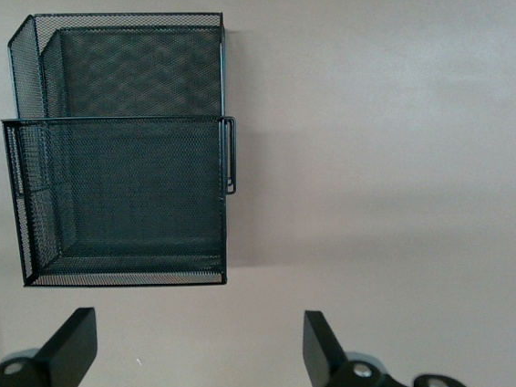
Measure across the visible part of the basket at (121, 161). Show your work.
Physical size ≈ 36.5 cm
Edge pixels: (117, 14), (121, 284)
Size in the image = √((121 − 117)² + (284 − 14)²) = 270 px
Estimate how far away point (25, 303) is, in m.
0.591
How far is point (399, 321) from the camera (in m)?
0.601
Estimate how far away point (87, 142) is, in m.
0.537
